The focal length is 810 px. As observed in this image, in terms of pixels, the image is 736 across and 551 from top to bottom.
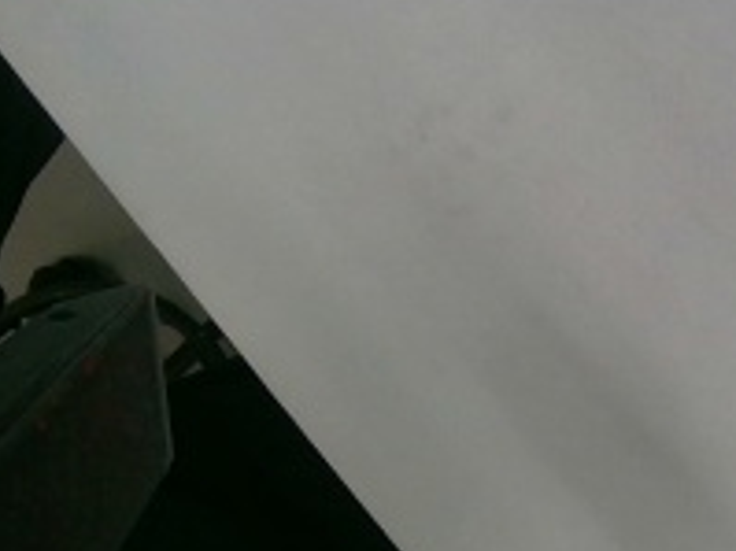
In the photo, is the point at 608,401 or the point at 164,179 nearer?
the point at 608,401

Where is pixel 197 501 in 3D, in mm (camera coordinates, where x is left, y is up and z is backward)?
(65, -87, -320)

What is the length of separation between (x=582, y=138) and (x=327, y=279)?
2.65 inches

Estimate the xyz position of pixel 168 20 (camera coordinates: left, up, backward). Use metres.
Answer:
(0.048, 0.062, -0.200)

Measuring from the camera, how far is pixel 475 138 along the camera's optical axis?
18.4cm

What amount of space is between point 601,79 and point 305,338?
91 mm

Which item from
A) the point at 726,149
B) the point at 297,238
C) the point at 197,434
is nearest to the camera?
the point at 726,149

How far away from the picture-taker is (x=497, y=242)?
0.600 ft

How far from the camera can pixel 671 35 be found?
0.570 feet

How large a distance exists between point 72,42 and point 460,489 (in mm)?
144

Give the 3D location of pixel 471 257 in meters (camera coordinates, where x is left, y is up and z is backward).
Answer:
(-0.024, 0.004, -0.184)

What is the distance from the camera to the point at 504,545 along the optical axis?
0.183m

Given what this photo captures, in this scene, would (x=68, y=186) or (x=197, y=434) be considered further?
(x=68, y=186)

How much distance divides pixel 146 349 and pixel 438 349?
0.339 feet

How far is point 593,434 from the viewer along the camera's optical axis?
178 mm

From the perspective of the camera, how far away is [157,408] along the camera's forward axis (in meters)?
0.094

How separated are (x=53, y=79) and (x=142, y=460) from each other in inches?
5.69

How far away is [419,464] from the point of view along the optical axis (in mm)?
187

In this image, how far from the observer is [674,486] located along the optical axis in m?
0.175

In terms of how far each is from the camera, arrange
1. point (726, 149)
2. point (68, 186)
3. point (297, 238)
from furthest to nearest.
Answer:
point (68, 186) > point (297, 238) > point (726, 149)

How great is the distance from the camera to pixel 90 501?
0.080 metres

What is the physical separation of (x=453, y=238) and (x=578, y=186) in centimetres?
3.1
